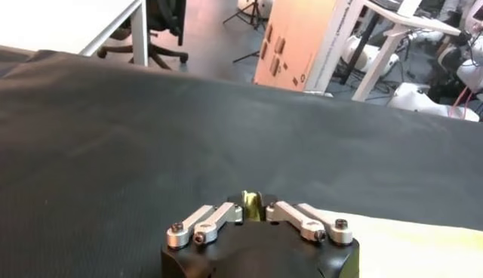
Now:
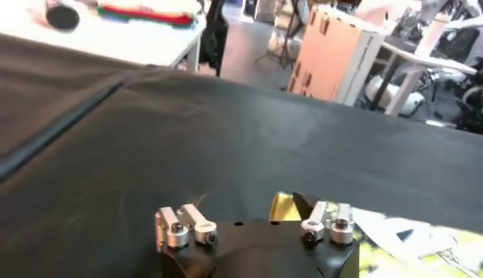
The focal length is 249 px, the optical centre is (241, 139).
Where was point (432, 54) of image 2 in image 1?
[415, 13]
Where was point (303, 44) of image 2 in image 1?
[274, 4]
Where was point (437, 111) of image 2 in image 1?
[410, 70]
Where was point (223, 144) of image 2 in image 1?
[143, 205]
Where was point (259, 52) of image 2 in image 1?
[227, 12]
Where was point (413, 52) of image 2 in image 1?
[396, 11]
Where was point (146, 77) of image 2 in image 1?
[28, 78]
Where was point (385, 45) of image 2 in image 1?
[367, 4]
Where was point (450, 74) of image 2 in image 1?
[427, 32]
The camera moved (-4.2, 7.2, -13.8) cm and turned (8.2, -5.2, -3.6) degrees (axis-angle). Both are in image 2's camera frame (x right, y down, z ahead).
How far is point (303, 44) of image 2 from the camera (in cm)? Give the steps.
Same point in image 1: (274, 4)
Lens distortion: small
With the camera's turn undone = (274, 4) rotated by (-8.2, 5.2, 3.6) degrees = (302, 48)
Shift in y = 48 - 44 = 4 px, too small to triangulate
Depth ≈ 165.0 cm
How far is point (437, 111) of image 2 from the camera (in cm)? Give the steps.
Same point in image 1: (410, 70)
Lens distortion: small
With the camera's turn undone = (410, 70) rotated by (-8.2, 5.2, 3.6) degrees = (443, 116)
Shift in x = 443 - 437 = 6 px, too small to triangulate
Depth ≈ 304.3 cm
